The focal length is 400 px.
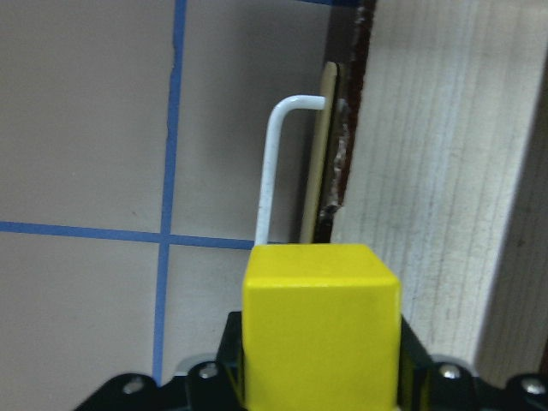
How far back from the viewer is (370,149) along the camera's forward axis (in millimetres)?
264

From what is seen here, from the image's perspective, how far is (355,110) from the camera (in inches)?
7.58

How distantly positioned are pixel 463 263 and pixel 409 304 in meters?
0.048

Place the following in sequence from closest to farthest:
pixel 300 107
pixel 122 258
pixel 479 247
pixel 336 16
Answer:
pixel 300 107 < pixel 479 247 < pixel 336 16 < pixel 122 258

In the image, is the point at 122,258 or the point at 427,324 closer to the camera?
the point at 427,324

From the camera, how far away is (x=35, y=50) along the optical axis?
33.7 centimetres

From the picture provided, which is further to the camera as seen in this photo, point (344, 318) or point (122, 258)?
point (122, 258)

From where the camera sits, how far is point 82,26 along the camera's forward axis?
1.107 feet

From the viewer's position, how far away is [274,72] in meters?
0.365

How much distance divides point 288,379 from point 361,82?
0.135 meters

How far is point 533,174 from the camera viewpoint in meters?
0.275

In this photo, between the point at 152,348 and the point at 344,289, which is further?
the point at 152,348

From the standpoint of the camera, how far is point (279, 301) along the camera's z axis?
0.119 m

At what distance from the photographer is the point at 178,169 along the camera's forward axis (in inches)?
14.74

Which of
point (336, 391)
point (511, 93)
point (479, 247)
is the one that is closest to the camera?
point (336, 391)

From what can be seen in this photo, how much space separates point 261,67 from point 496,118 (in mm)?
199

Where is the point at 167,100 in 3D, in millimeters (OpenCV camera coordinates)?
(-102, -93, 360)

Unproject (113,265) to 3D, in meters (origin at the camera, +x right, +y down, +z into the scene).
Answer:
(-0.163, 0.059, 0.388)

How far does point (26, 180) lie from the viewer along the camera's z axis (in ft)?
1.185

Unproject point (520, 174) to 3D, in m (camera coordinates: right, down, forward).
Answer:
(0.164, -0.021, 0.274)

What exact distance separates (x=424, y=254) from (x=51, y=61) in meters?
0.341

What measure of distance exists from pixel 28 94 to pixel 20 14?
0.065 metres

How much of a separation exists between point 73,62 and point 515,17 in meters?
0.340
